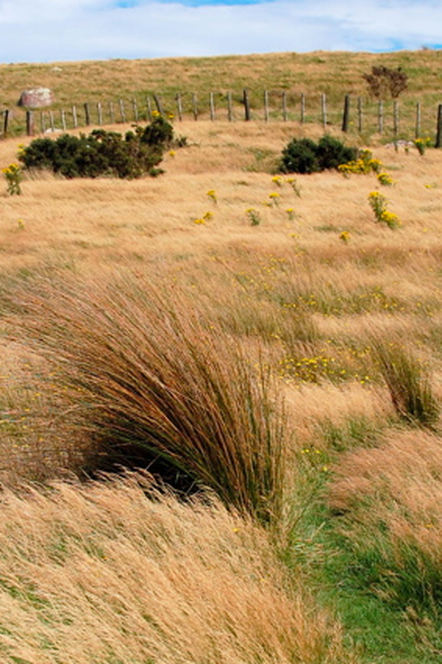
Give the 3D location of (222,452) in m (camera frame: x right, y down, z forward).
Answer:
(0.01, 0.54, 4.13)

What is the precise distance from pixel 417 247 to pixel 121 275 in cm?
943

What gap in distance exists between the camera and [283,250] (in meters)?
14.1

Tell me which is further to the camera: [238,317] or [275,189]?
[275,189]

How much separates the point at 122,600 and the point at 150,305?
200cm

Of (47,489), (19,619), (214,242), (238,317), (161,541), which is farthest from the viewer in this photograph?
(214,242)

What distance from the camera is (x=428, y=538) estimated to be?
395 cm

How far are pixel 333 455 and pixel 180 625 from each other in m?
2.95

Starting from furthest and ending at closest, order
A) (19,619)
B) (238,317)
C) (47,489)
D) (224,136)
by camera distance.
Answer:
(224,136) → (238,317) → (47,489) → (19,619)

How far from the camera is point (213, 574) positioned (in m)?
3.15

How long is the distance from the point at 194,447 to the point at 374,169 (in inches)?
940

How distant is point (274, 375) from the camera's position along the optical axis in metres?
6.11

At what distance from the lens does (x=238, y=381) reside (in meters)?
4.24

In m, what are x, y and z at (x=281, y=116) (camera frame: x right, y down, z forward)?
(2.53, -8.94, 39.95)

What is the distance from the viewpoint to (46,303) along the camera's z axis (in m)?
4.69

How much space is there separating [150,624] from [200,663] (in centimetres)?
25

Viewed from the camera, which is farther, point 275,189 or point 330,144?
point 330,144

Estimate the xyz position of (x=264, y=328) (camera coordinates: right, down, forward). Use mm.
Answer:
(406, -20, 8647)

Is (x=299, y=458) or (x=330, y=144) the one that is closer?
(x=299, y=458)

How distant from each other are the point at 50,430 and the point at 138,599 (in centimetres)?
177

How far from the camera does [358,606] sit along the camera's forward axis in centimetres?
372

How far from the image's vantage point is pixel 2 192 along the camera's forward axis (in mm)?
21895

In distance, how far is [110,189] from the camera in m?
22.2
